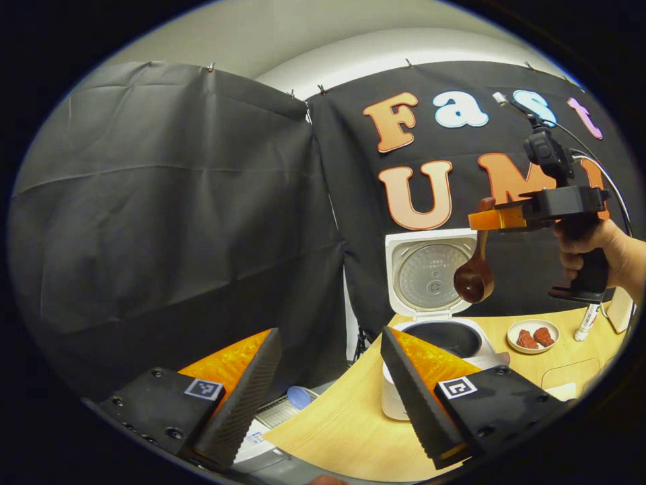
Need the farther of pixel (233, 250) and pixel (422, 347) from the camera.
Answer:
pixel (233, 250)
Estimate the distance between the camera and pixel (383, 389).
Answer:
around 28.8 cm
Order pixel (495, 334) and pixel (461, 215) by distance to the camera: which is closest?
Answer:
pixel (495, 334)
